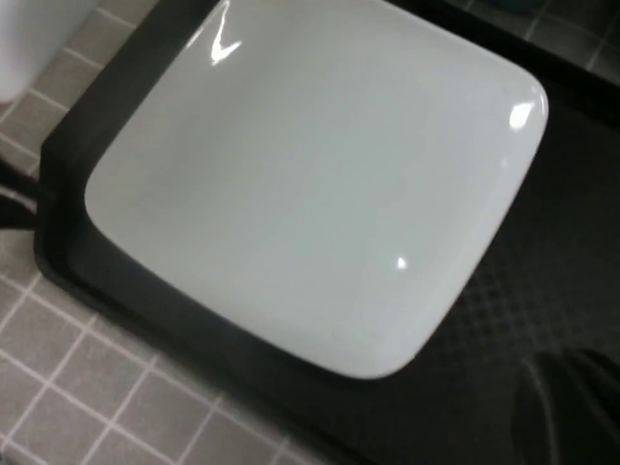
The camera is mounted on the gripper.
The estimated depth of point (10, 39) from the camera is 15.2 in.
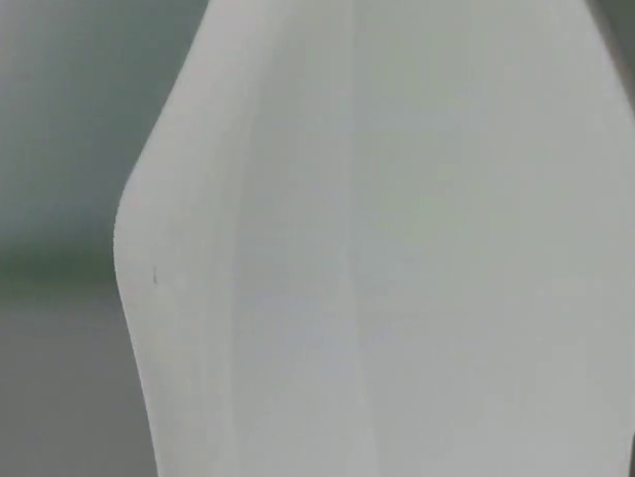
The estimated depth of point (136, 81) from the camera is 15.0 in.
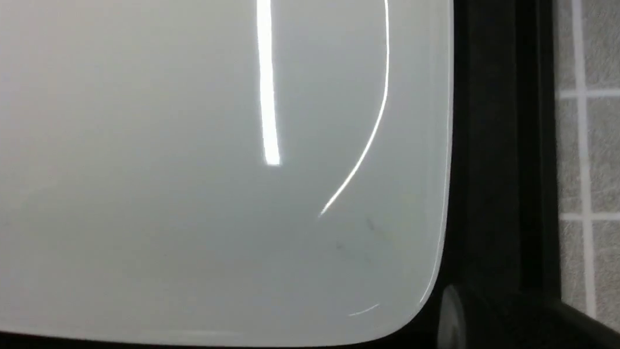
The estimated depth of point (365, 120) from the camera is 8.5 in.
